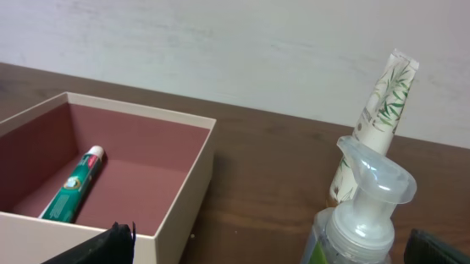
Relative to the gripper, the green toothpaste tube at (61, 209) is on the left.
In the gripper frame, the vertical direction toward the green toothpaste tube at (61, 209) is down.
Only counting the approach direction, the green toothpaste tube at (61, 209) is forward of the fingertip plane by 15.3 cm.
